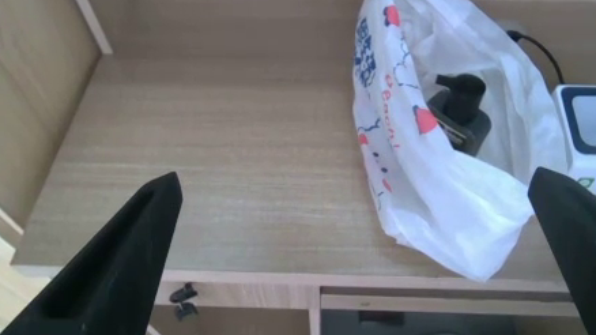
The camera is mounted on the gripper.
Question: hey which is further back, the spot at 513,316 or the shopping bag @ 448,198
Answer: The spot at 513,316

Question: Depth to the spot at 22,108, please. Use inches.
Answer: Roughly 20.0 inches

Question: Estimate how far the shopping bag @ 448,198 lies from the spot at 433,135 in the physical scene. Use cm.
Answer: Roughly 5.5 centimeters

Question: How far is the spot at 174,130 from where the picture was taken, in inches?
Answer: Roughly 21.8 inches

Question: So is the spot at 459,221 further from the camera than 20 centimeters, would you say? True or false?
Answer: True

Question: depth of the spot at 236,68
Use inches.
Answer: Roughly 24.5 inches

